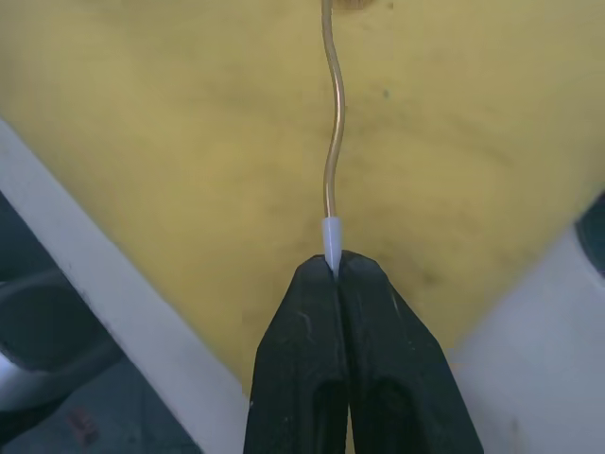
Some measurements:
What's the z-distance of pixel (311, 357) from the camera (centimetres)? 6.1
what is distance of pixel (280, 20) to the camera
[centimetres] 15.8
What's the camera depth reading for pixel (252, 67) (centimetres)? 15.3
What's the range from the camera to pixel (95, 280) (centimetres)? 13.8
